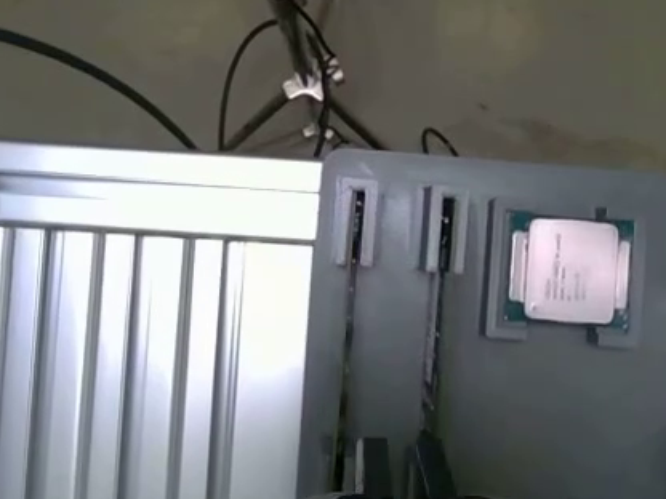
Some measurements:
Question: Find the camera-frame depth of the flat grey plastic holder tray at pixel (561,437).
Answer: 27.0 centimetres.

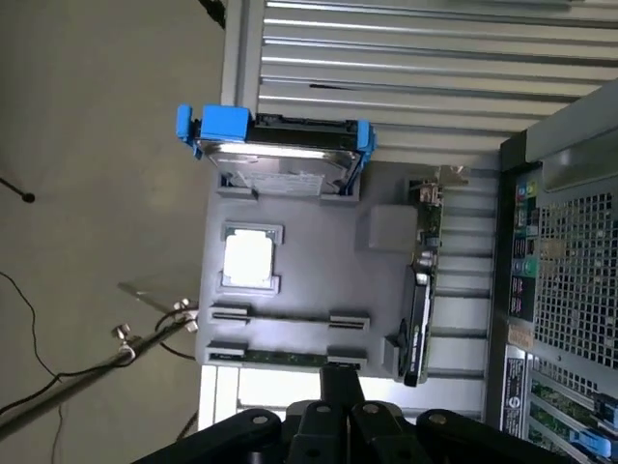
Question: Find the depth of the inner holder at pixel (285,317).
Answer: 35.9 centimetres.

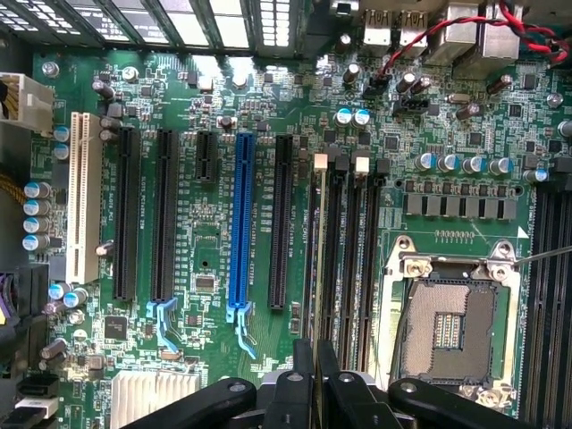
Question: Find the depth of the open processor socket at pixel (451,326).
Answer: 19.3 centimetres.

